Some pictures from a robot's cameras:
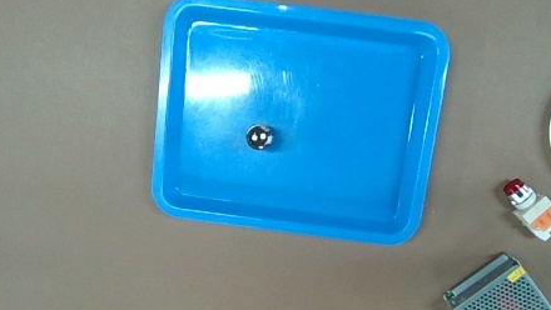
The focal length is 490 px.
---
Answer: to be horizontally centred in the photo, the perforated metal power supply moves left.
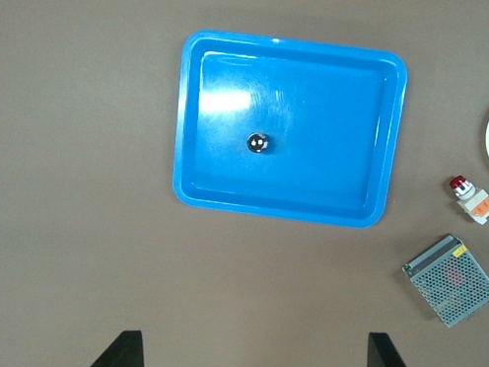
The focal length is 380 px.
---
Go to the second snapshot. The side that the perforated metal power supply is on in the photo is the right.
